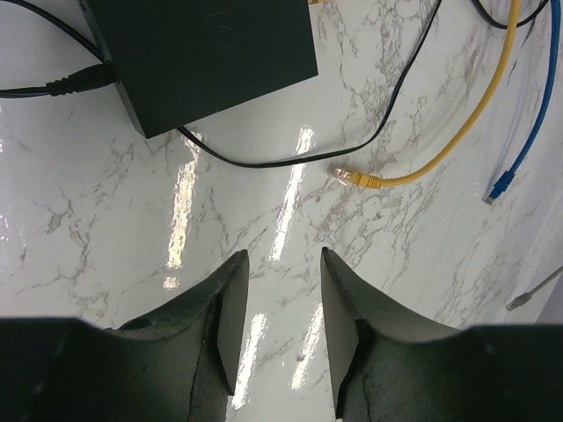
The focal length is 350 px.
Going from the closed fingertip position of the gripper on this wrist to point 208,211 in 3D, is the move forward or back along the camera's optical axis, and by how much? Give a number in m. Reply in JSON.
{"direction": "forward", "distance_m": 0.066}

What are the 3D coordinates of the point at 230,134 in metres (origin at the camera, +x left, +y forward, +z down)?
(0.034, 0.204, -0.047)

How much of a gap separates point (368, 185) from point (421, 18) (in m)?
0.128

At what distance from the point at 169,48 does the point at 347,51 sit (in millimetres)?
127

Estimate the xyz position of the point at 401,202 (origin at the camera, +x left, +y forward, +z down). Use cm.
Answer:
(-10.7, 32.0, -0.9)

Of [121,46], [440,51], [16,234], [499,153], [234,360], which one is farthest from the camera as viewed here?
[499,153]

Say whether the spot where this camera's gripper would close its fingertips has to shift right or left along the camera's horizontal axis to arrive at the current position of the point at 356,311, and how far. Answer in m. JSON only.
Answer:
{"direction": "right", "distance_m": 0.018}

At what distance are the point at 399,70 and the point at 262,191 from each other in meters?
0.139

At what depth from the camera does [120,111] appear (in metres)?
0.169

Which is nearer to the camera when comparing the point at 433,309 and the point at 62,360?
the point at 62,360

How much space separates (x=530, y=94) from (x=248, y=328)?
383mm

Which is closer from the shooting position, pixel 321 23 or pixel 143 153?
pixel 143 153

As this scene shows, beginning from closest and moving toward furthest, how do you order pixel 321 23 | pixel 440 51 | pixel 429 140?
pixel 321 23
pixel 440 51
pixel 429 140

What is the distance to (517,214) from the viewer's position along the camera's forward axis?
0.476 meters

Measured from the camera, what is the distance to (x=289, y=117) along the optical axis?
22.2cm

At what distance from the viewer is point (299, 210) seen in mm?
256

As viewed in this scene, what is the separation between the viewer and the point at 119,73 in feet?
0.456

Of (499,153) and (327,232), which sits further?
(499,153)

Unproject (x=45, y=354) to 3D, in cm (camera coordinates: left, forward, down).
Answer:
(2.2, 3.2, 1.3)

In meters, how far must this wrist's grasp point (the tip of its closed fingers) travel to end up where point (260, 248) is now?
0.103

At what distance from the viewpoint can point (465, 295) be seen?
19.03 inches

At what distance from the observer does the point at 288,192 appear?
24.4cm

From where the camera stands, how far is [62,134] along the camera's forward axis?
0.159m

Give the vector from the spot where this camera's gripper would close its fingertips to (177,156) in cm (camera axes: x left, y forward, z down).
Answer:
(6.0, 4.3, -5.0)

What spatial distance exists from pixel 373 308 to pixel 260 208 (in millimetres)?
159

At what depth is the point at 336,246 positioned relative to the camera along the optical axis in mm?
294

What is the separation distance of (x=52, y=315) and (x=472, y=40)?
1.200 feet
